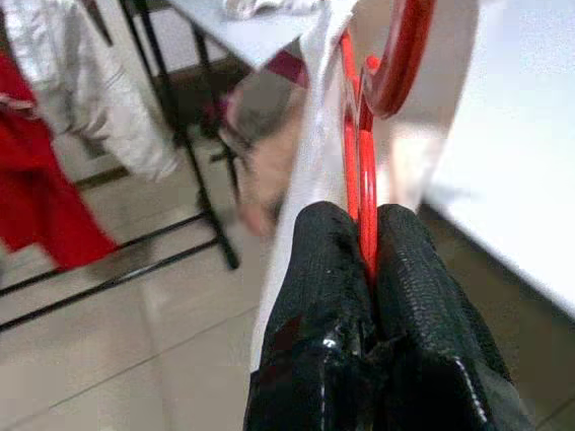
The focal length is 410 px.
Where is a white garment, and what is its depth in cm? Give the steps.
Pixel: (88, 98)
Endpoints: (35, 95), (109, 46)
Size in pixels = sqrt((109 - 35)**2 + (95 - 46)**2) = 89 px
Physical size ~ 17.3 cm
Depth = focal length * physical size / size in pixels = 410 * 17.3 / 89 = 79.7 cm
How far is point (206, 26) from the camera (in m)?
0.61
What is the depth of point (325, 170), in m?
0.12
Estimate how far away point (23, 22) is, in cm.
74.5
